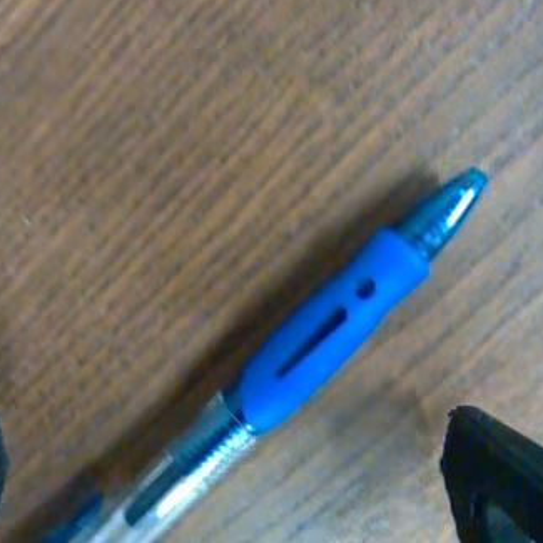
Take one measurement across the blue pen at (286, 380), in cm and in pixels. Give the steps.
Actual span ≈ 1.1 cm
Endpoints: (260, 352), (305, 401)
Span in pixels = √((305 − 260)² + (401 − 352)²) = 67 px
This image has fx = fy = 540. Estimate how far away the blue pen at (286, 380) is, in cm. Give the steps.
Depth = focal length × actual span / span in pixels = 540 × 1.1 / 67 = 8.9 cm
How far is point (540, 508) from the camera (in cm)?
6.8
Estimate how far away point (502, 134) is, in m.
0.095
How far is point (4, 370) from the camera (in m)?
0.106
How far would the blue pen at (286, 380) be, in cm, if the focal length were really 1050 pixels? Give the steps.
Depth = focal length × actual span / span in pixels = 1050 × 1.1 / 67 = 17.2 cm
